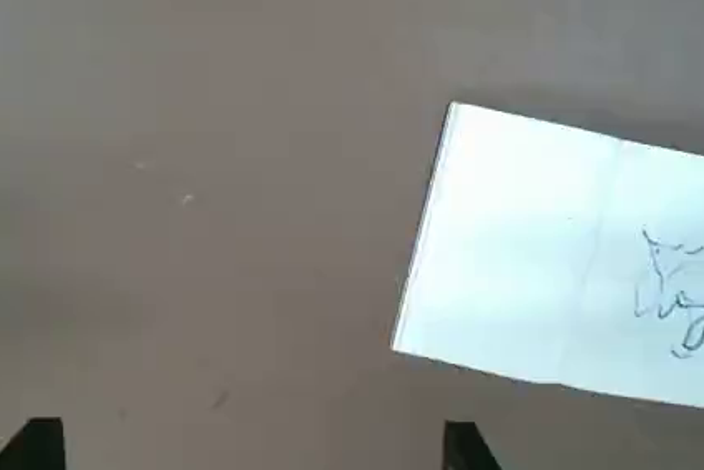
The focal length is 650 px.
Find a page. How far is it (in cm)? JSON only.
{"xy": [505, 248], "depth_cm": 53.3}
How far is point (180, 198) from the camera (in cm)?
52.3
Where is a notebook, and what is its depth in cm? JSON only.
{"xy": [585, 259], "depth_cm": 53.6}
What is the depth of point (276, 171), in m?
0.522
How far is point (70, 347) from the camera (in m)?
0.540
